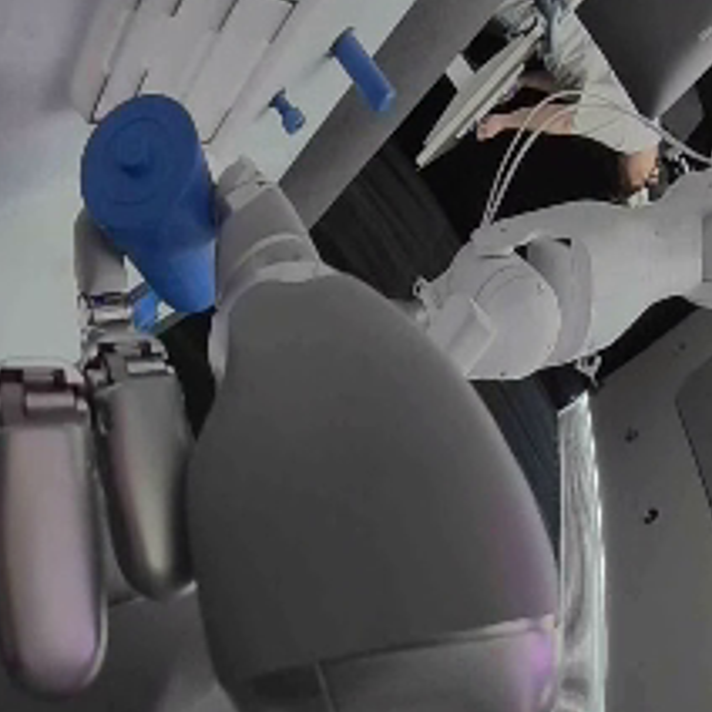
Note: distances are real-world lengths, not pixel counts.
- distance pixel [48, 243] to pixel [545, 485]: 275.0cm
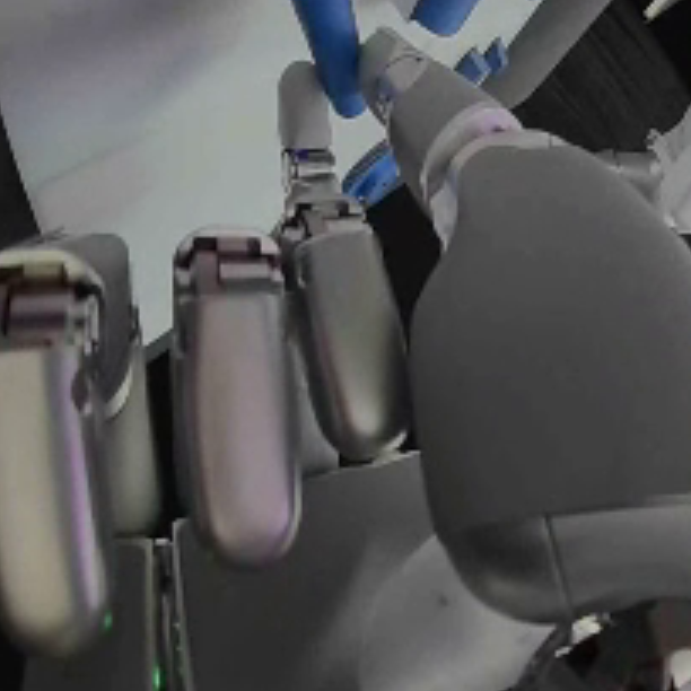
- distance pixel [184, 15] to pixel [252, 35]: 3.3cm
